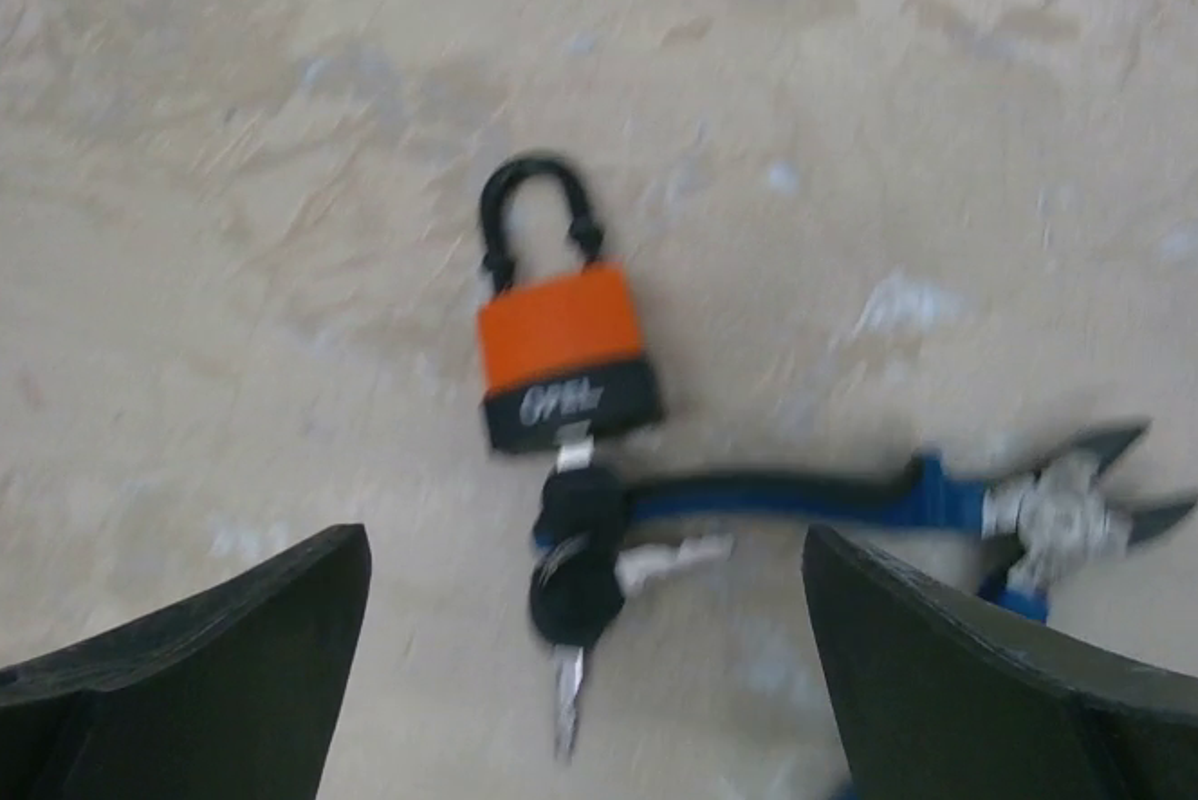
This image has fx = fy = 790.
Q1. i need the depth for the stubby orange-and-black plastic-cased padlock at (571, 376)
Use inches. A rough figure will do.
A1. 8 inches

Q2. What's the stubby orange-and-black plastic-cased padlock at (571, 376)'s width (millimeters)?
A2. 40 millimeters

